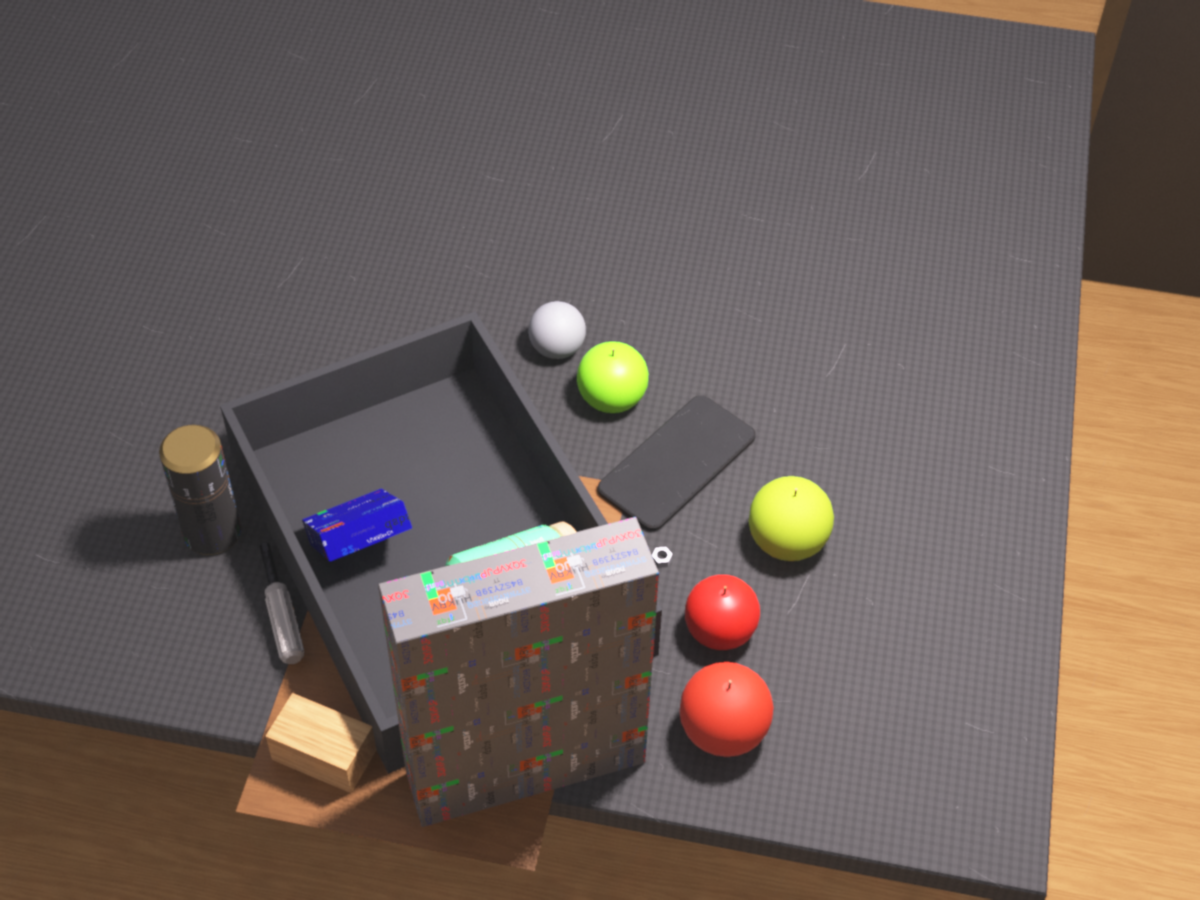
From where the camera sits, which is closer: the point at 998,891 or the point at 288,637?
the point at 998,891

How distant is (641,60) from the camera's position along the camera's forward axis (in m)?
2.11

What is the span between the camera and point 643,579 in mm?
1330

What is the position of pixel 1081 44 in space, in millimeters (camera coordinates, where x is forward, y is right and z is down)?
(2136, 561, -472)

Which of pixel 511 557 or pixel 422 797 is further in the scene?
pixel 422 797

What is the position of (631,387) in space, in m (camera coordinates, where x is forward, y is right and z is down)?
(1.753, 0.030, -0.060)

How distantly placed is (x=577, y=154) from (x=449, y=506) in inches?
19.37

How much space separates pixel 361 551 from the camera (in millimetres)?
1687

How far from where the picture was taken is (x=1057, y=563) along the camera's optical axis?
1.69m

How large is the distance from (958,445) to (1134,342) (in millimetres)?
994

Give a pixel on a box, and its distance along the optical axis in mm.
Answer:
(356,524), 1621 mm

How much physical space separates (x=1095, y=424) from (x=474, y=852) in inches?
54.04

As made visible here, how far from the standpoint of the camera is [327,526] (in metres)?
1.63

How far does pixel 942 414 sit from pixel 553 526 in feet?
1.42

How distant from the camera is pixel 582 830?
2182 mm

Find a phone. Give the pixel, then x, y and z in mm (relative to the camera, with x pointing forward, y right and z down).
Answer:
(676, 462), at (1748, 73, 12)

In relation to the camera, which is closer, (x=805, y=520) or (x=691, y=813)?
(x=691, y=813)

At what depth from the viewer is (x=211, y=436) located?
160.1 centimetres

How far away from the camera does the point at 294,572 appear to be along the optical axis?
1641mm
